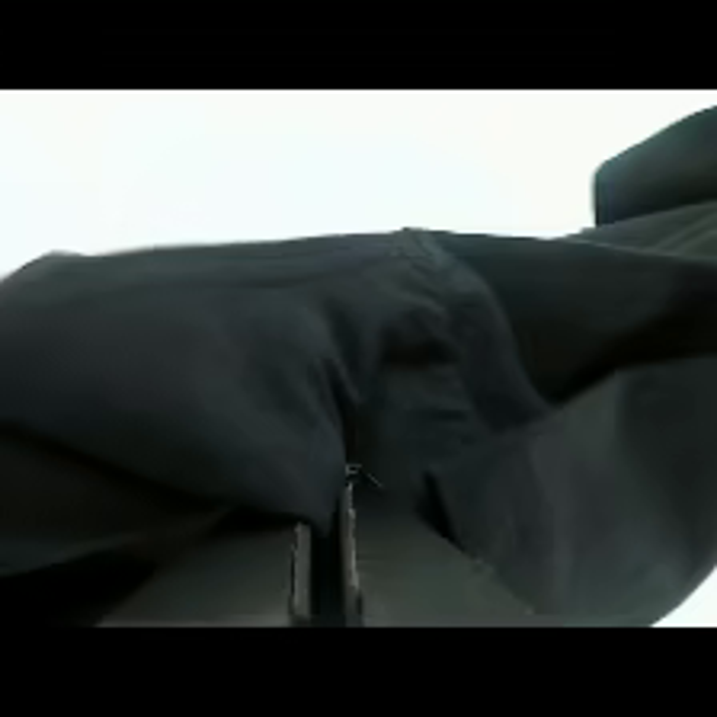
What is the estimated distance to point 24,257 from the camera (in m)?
0.287

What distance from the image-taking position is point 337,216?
16.03 inches

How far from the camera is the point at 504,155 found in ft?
1.728

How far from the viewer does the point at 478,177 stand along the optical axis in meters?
0.503

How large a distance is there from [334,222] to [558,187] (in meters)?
0.242

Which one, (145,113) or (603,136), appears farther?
(603,136)

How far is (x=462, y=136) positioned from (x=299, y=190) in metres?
0.157

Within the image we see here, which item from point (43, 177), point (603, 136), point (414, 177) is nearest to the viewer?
point (43, 177)

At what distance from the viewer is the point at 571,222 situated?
0.581 metres

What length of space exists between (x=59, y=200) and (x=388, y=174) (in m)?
0.203

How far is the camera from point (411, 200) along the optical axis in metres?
0.452

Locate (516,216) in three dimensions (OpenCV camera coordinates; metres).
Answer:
(0.126, -0.107, 0.532)

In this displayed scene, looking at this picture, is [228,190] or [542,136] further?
[542,136]

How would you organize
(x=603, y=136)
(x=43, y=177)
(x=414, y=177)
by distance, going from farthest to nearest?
(x=603, y=136), (x=414, y=177), (x=43, y=177)

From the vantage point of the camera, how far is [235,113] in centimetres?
36.5

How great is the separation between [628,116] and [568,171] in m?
0.120

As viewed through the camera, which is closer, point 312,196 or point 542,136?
point 312,196

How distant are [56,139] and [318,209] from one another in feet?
0.460

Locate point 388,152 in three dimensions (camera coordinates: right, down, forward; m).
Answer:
(0.031, -0.126, 0.441)

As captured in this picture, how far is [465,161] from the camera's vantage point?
494mm

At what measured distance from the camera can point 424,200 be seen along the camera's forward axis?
0.460 meters

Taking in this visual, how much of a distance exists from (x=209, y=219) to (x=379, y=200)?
0.394 feet

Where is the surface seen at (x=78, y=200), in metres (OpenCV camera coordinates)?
(-0.101, -0.068, 0.305)
